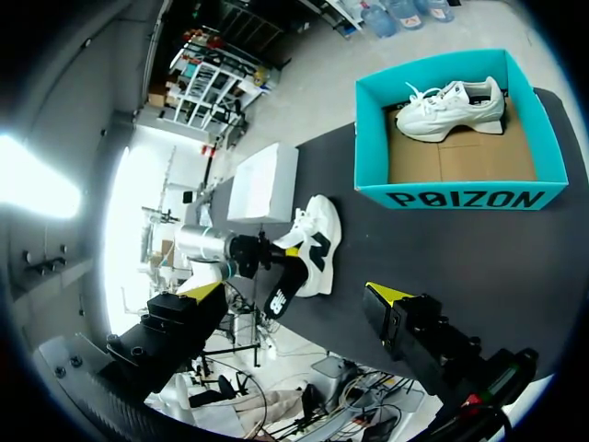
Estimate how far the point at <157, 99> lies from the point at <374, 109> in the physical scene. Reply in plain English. Roughly 16.4 ft.
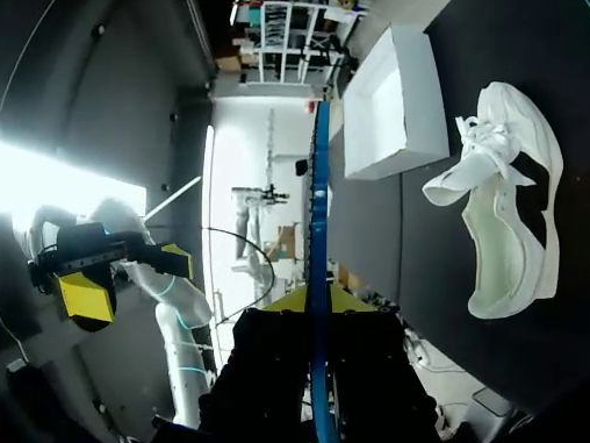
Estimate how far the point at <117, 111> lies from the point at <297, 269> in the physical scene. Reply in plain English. Roughly 13.3 ft.
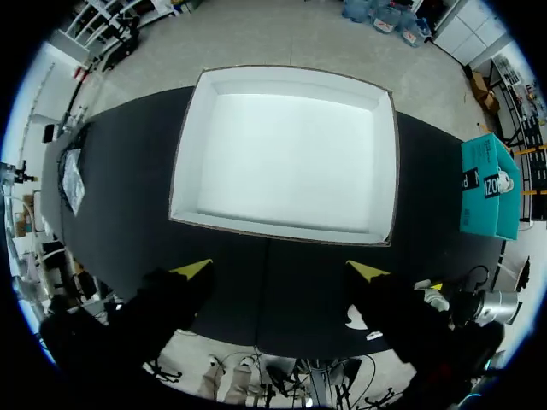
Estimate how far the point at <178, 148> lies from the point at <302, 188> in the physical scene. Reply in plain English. Roughly 0.8 ft.
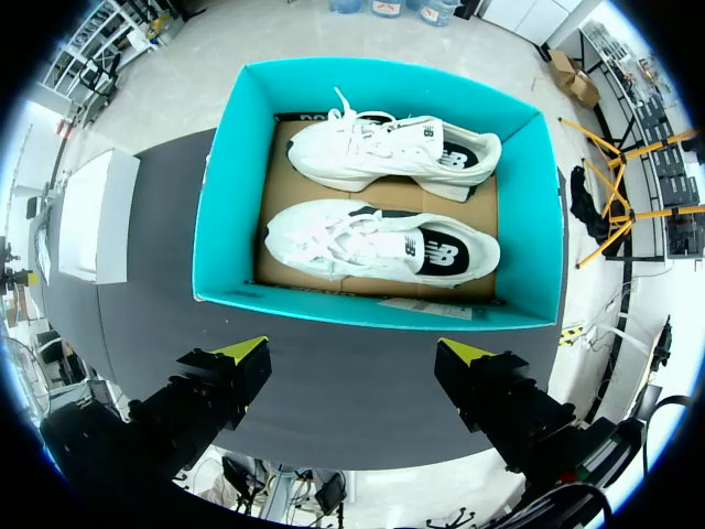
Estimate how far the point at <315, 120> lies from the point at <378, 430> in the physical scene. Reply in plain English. Roughly 1.8 ft.
